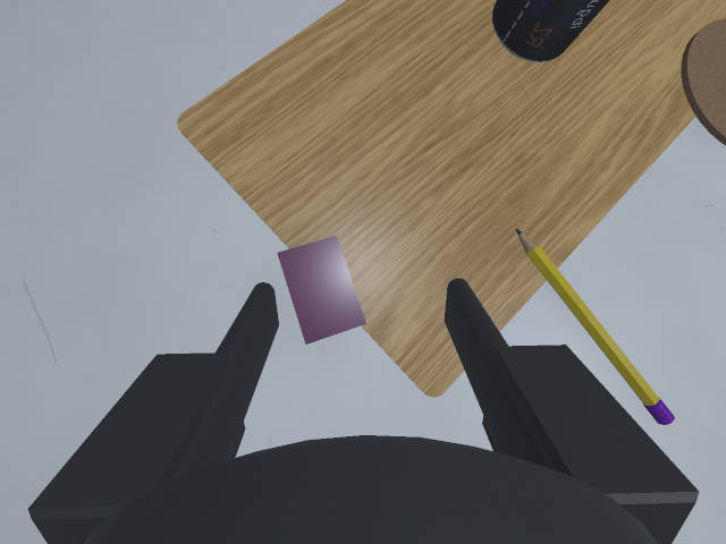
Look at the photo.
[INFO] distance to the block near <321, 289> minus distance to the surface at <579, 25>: -3.2 centimeters
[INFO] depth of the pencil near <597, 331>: 18.7 centimeters
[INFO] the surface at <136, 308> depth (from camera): 16.7 centimeters
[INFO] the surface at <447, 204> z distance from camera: 19.6 centimeters
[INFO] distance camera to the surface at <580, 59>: 22.6 centimeters
